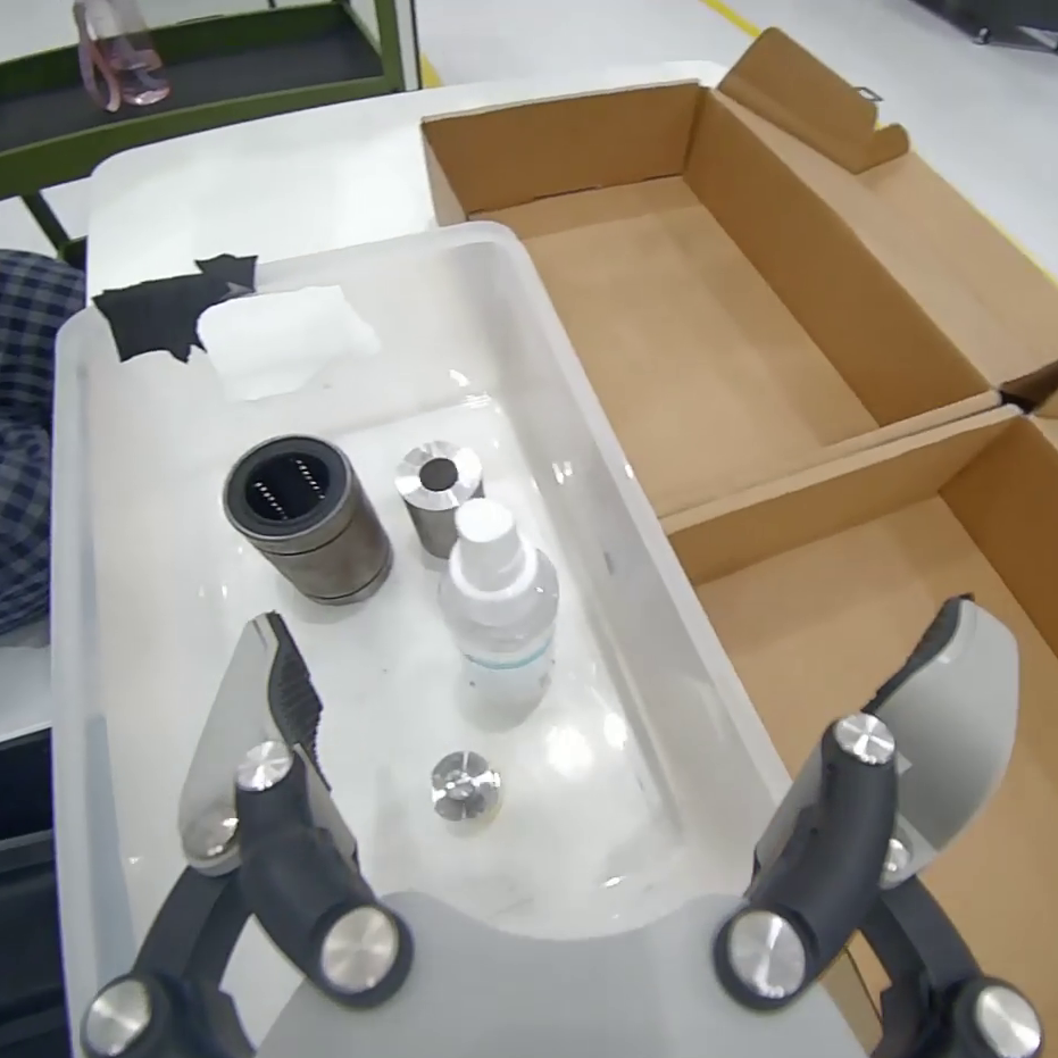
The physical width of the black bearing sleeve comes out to 4.9 centimetres.
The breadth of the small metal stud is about 2.4 centimetres.
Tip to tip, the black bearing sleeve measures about 8.0 centimetres.
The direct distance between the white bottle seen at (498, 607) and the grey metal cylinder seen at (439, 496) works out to 8.9 centimetres.
